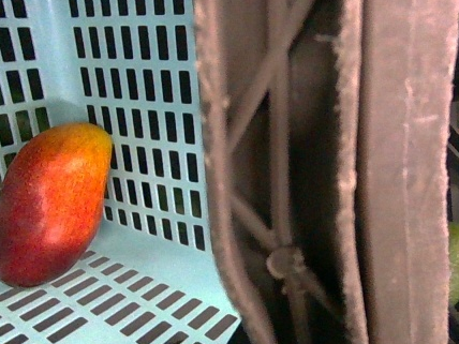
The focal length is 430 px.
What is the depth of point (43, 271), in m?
0.287
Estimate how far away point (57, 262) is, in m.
0.290
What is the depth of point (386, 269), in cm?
7.8
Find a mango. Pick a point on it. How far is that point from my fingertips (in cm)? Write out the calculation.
Where the fingertips would meet: pixel (328, 278), depth ≈ 10.2 cm
Mango: pixel (49, 203), depth ≈ 27.8 cm
Forward = object depth - fingertip depth = 27.8 - 10.2 = 17.6 cm
Right of the fingertips ≈ -16.6 cm
Down from the fingertips ≈ -1.2 cm
Straight-line distance = √(forward² + right² + down²) = √(17.6² + (-16.6)² + (-1.2)²) = 24.2 cm
